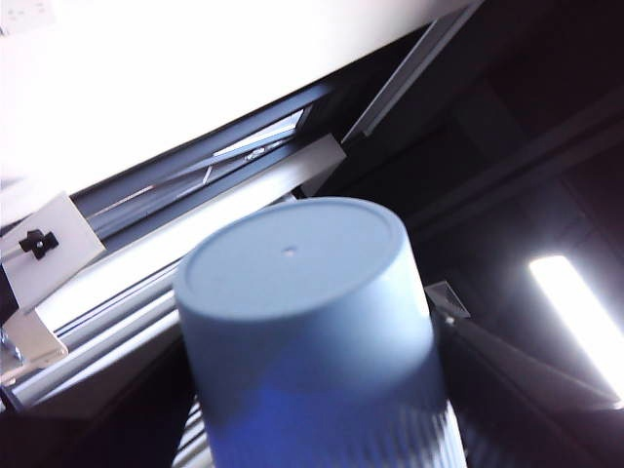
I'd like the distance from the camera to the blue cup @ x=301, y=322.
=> 3.4 in
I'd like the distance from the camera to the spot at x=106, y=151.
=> 49.6 in
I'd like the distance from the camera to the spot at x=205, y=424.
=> 4.2 in
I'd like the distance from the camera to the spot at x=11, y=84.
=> 34.3 in
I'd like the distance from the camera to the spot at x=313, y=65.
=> 64.4 in
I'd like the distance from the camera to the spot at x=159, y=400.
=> 3.9 in
